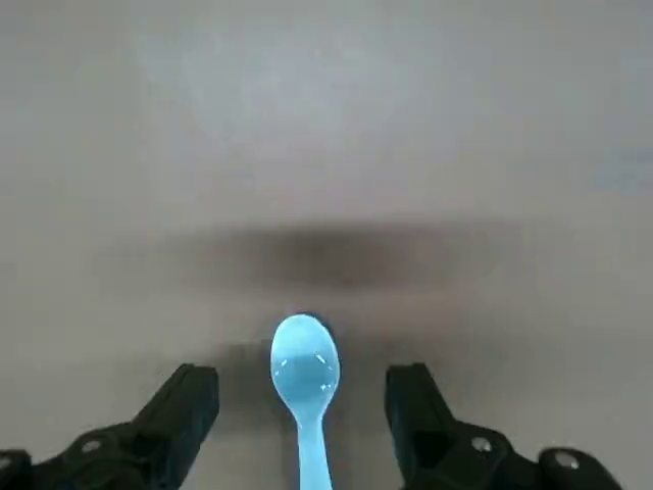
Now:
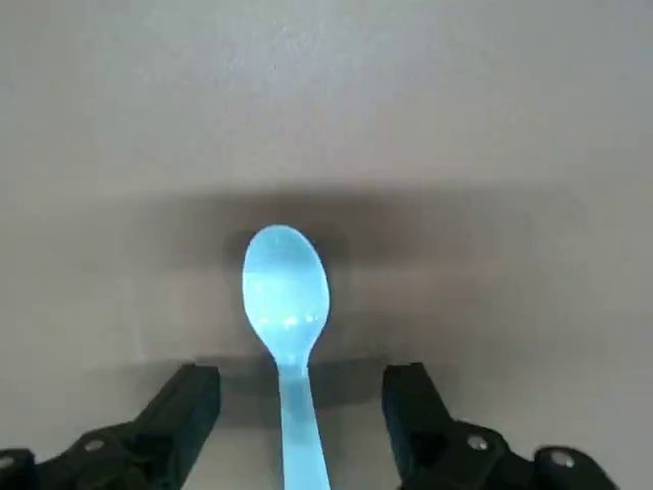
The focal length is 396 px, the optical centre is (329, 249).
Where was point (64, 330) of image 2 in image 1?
[129, 393]
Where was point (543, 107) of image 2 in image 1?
[497, 226]
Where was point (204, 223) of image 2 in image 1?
[242, 311]
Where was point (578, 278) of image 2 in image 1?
[534, 352]
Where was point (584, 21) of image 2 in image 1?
[522, 168]
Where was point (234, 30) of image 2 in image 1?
[268, 175]
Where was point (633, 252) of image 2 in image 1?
[575, 332]
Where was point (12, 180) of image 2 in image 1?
[100, 279]
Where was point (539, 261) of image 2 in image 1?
[502, 339]
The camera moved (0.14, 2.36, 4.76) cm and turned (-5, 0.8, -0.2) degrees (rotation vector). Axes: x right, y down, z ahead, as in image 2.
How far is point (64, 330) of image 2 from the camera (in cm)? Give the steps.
Match in image 1: (129, 393)
Lens distortion: small
Without the rotation = (129, 393) rotated by (5, -0.8, 0.2) degrees = (127, 355)
Disparity in x = 127 − 64 = 63 px
Pixels from centre = 127 − 329 = -202 px
Depth = (focal length × move right − pixels from centre × move ahead) / disparity = (396 × 0.14 − (-202) × 4.76) / 63 = (55.44 − (-961.52)) / 63 = 1016.96 / 63 = 16.1 cm
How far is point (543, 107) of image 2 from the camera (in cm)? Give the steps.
Match in image 1: (497, 226)
Lens distortion: small
Without the rotation = (497, 226) rotated by (5, -0.8, 0.2) degrees = (492, 192)
Disparity in y = 192 − 107 = 85 px
Pixels from centre = 192 − 249 = -57 px
Depth = (focal length × move down − pixels from centre × move ahead) / disparity = (396 × 2.36 − (-57) × 4.76) / 85 = (934.56 − (-271.32)) / 85 = 1205.88 / 85 = 14.2 cm
